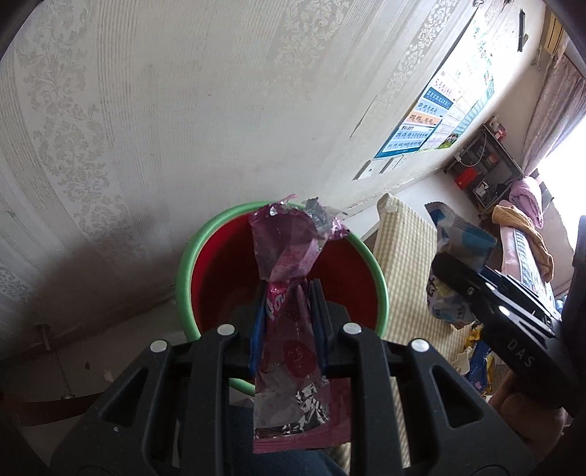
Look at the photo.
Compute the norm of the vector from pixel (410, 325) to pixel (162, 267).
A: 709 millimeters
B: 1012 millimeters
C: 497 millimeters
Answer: C
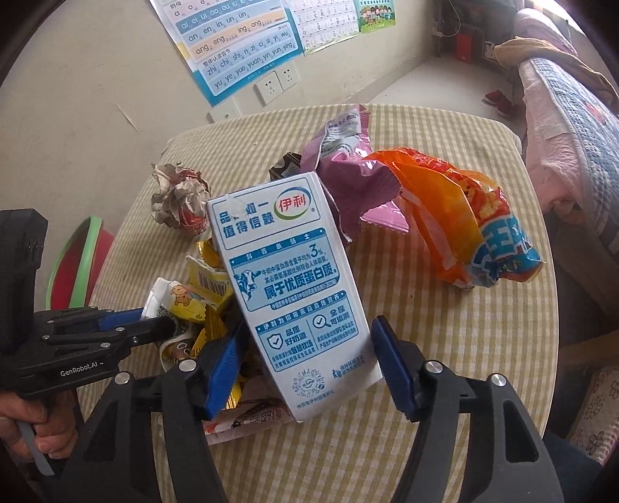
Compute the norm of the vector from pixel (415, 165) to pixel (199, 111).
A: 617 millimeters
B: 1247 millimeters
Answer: A
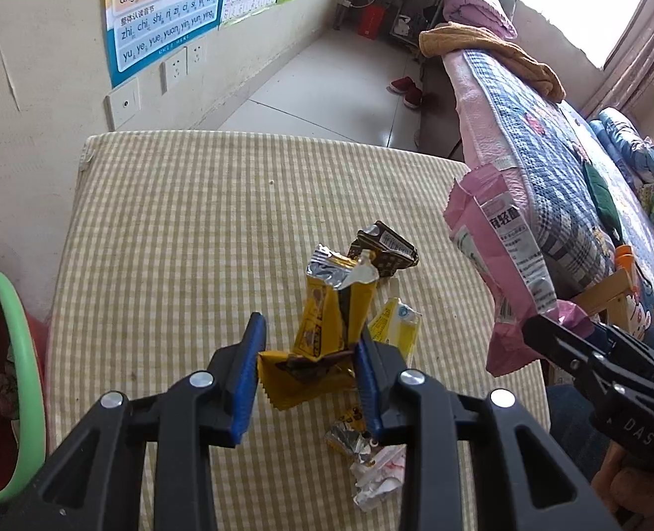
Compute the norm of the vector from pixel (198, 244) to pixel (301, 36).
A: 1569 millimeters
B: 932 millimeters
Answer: A
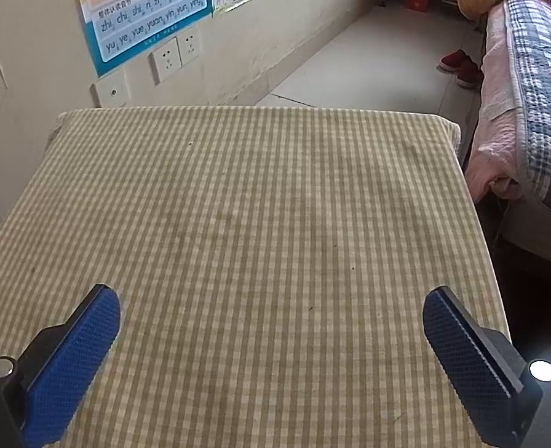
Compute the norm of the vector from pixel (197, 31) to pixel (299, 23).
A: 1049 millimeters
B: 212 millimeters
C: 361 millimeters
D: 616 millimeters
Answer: D
